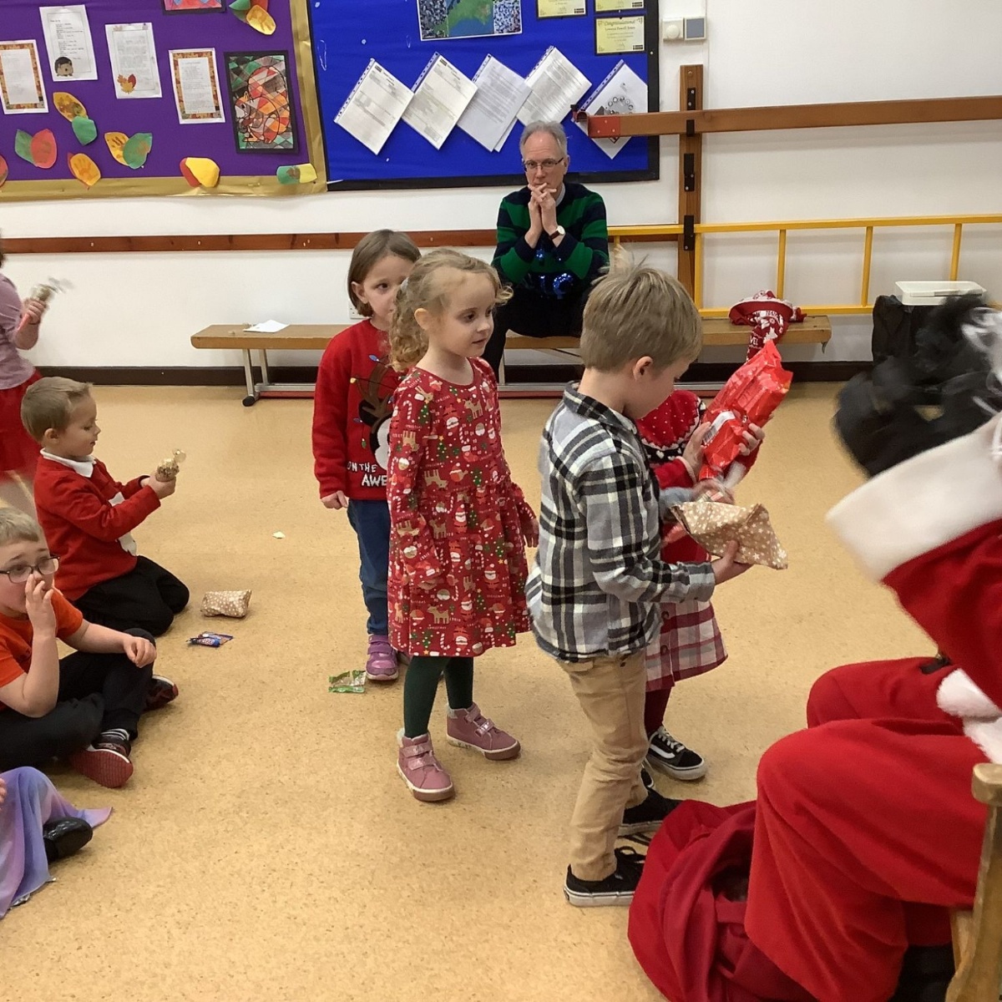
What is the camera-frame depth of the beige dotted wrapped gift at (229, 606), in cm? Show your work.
Opposite edges: (201, 604), (249, 604)
Actual size across the view ≈ 13.8 cm
Apparent size = 249 − 201 = 48 px
Focal length ≈ 970 px
Depth = focal length × actual size ÷ apparent size = 970 × 13.8 ÷ 48 = 278.9 cm
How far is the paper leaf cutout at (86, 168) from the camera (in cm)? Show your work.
Opposite edges: (70, 155), (97, 182)
Actual size across the view ≈ 18.8 cm
Apparent size = √((97 − 70)² + (182 − 155)²) = 38 px
Depth = focal length × actual size ÷ apparent size = 970 × 18.8 ÷ 38 = 479.9 cm
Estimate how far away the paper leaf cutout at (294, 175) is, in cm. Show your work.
Opposite edges: (276, 176), (316, 172)
Actual size across the view ≈ 18.9 cm
Apparent size = √((316 − 276)² + (176 − 172)²) = 40 px
Depth = focal length × actual size ÷ apparent size = 970 × 18.9 ÷ 40 = 458.3 cm
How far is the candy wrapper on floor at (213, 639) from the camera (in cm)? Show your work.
Opposite edges: (188, 643), (232, 636)
Actual size across the view ≈ 12.4 cm
Apparent size = √((232 − 188)² + (643 − 636)²) = 45 px
Depth = focal length × actual size ÷ apparent size = 970 × 12.4 ÷ 45 = 267.3 cm
